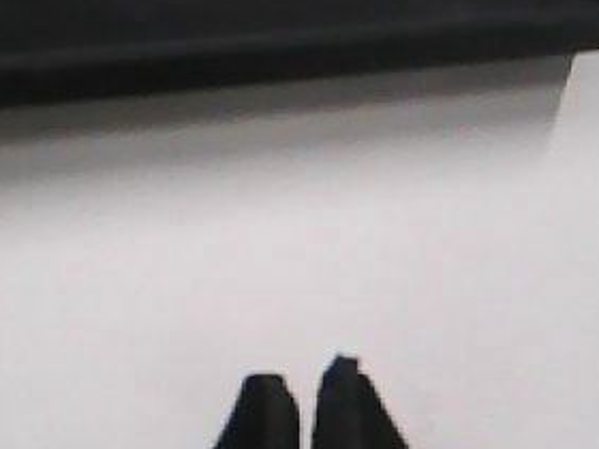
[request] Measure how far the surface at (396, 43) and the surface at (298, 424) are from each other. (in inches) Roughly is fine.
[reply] 16 in
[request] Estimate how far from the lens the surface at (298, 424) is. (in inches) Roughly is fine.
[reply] 4 in
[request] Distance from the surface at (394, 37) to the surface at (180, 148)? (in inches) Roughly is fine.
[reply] 5 in
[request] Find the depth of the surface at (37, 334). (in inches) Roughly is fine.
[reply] 21 in
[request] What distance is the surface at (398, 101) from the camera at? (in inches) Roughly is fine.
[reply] 22 in
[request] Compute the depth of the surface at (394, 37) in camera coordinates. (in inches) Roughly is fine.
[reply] 19 in
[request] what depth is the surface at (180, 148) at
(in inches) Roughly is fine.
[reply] 21 in
